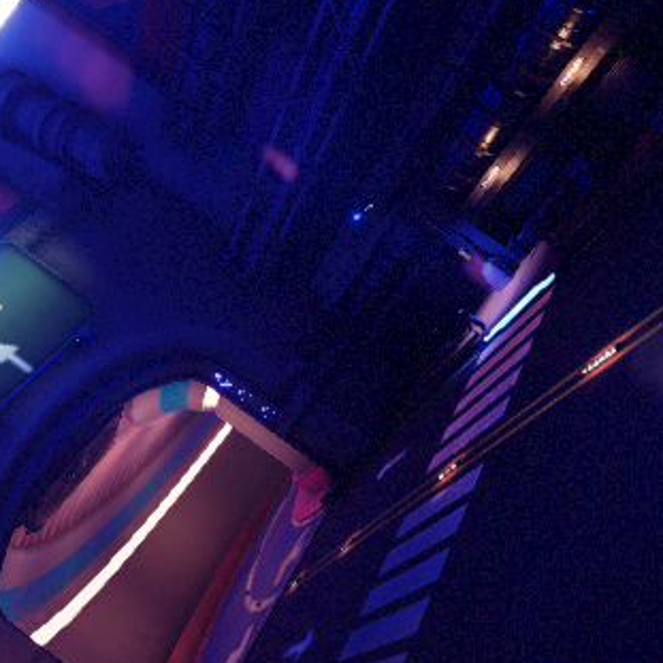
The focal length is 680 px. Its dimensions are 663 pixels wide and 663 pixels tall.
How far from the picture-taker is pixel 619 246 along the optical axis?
16.1 m

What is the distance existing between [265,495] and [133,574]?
17534 mm

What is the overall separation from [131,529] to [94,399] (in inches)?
1180

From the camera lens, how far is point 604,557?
9.19 m

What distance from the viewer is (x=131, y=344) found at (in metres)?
30.9

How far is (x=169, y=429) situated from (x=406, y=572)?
167ft

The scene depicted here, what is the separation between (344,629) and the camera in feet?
62.1

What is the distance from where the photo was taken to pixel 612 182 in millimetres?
19551

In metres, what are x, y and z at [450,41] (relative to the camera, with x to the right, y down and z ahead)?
(3.87, -9.40, 20.61)

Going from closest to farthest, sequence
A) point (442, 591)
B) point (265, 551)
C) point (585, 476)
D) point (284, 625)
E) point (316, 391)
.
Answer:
point (585, 476)
point (442, 591)
point (284, 625)
point (316, 391)
point (265, 551)

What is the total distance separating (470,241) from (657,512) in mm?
18427

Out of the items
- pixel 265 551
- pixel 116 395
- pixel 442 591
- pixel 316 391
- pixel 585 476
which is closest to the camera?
pixel 585 476

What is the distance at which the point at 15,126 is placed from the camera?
31337mm

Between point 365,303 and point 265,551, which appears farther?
point 265,551

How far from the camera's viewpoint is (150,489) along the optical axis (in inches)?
2475

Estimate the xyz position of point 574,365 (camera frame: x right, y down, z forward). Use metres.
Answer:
(5.06, 0.62, 14.23)

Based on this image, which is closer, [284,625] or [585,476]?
[585,476]

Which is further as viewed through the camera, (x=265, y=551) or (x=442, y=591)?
(x=265, y=551)

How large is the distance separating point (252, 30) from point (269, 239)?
9158mm

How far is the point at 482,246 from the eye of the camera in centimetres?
2588

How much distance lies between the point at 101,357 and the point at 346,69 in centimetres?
1623

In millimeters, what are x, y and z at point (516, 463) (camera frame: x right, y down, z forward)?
(3735, 2513, 14110)

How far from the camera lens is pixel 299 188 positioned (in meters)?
26.3
